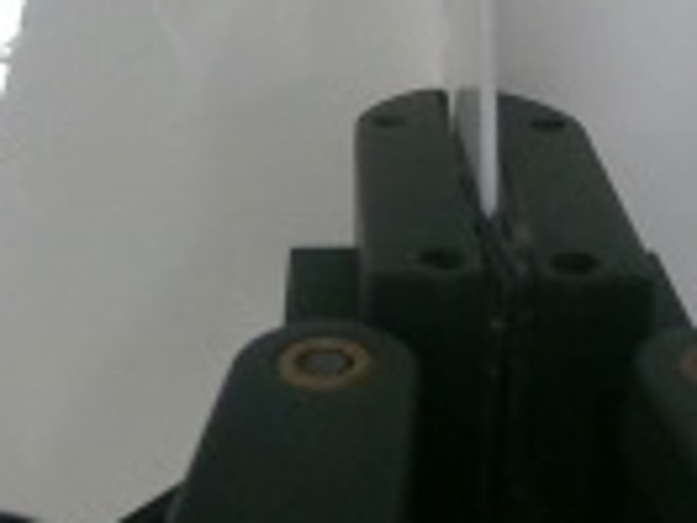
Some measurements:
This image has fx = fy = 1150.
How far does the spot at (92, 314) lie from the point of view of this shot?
The spot at (92, 314) sits about 17.9 centimetres away.
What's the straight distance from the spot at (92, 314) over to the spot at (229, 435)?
Roughly 11.2 centimetres in a straight line.
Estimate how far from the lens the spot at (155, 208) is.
Roughly 17.6 centimetres from the viewpoint.
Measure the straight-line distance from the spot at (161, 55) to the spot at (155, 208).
roughly 2.3 centimetres
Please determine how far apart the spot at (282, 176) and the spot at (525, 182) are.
About 7.4 centimetres apart.
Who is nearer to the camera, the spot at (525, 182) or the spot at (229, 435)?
Closer: the spot at (229, 435)
